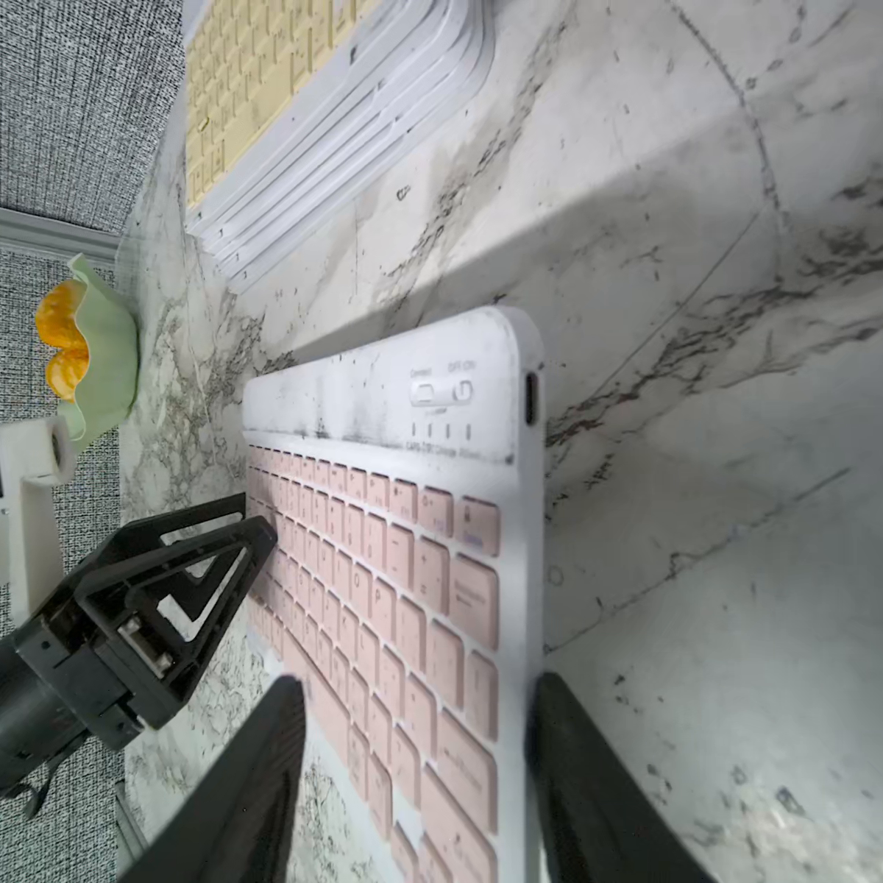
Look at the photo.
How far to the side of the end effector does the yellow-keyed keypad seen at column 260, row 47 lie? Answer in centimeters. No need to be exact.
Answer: 8 cm left
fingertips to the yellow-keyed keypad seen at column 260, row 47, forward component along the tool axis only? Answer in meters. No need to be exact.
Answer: around 0.22 m
